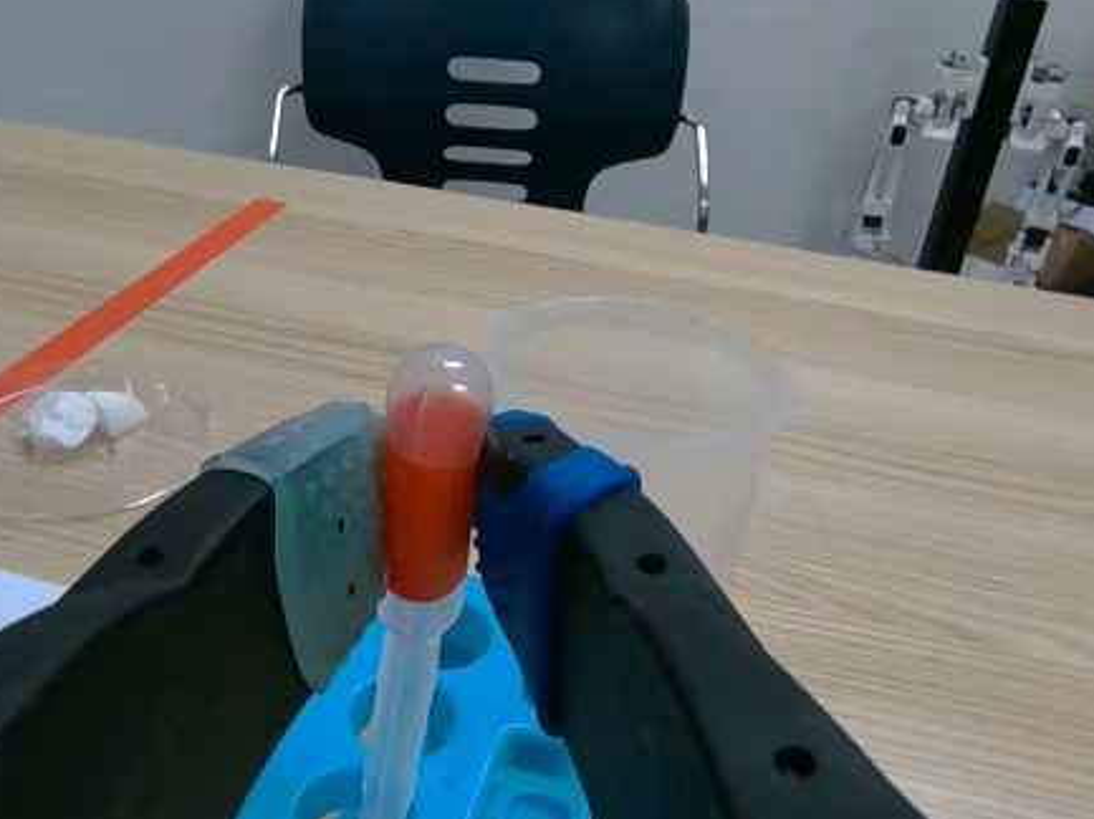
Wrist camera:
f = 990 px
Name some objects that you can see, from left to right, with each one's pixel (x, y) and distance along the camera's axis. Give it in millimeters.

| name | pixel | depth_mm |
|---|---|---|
| white cotton ball | [59, 425] | 344 |
| white cotton ball | [120, 413] | 360 |
| clear plastic cup | [675, 395] | 273 |

